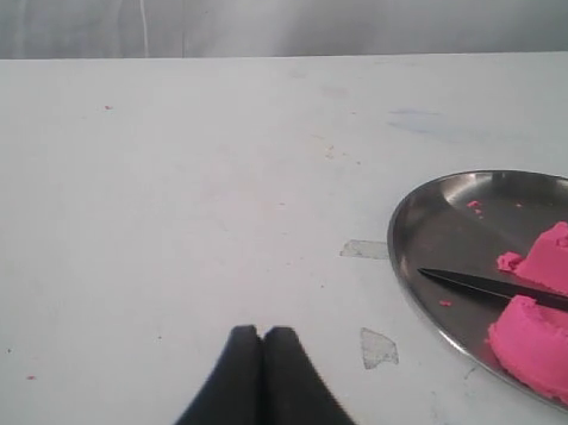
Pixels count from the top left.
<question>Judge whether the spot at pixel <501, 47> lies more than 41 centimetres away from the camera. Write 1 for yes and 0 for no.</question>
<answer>1</answer>
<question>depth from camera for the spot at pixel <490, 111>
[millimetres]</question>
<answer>677 millimetres.</answer>
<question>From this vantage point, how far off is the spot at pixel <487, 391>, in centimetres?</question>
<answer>33.1 centimetres.</answer>
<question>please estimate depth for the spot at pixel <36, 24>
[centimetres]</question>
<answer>66.8 centimetres.</answer>
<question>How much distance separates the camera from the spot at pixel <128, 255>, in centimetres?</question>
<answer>38.5 centimetres.</answer>
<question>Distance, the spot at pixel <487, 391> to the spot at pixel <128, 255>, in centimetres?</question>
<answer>23.3 centimetres.</answer>
